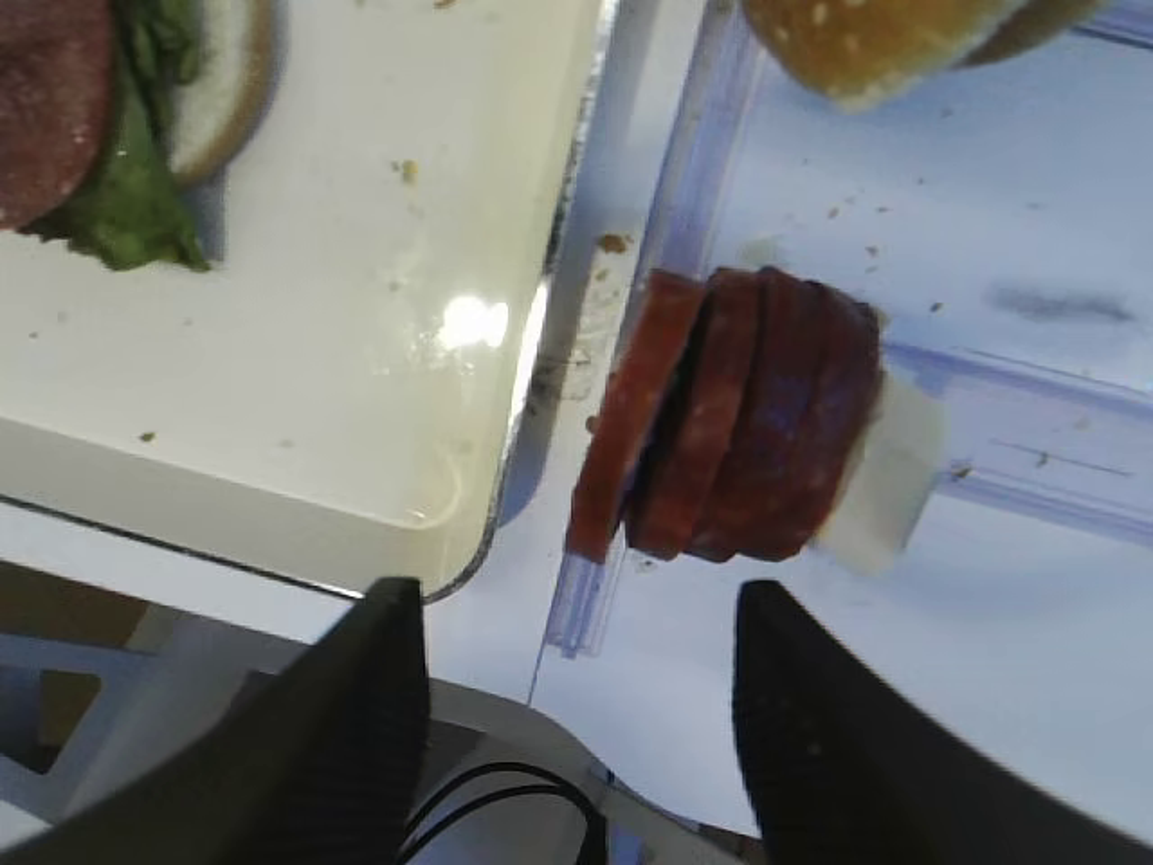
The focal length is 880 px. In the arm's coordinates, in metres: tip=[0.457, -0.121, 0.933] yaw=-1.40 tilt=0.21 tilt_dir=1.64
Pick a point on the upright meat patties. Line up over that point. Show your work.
Upright meat patties: pixel (739, 422)
Spot straight below the gripper: (635, 487)
Gap right in the picture ≈ 0.018 m
Gap up in the picture ≈ 0.012 m
Picture right, in the arm's axes = (cos(yaw), sin(yaw)) = (cos(-1.40), sin(-1.40)) = (0.170, -0.985)
Picture up, in the arm's axes = (-sin(yaw), cos(yaw)) = (0.985, 0.170)
Move = gap right × picture right + gap up × picture up = 0.018 × (0.170, -0.985) + 0.012 × (0.985, 0.170) = (0.015, -0.016) m
Goal = tip + move = (0.457, -0.121) + (0.015, -0.016) = (0.472, -0.137) m
Distance to move = √(0.015² + (-0.016)²) = 0.022 m
Lined up before moving (within 0.02 m)? 0.022 ≥ 0.02, so no
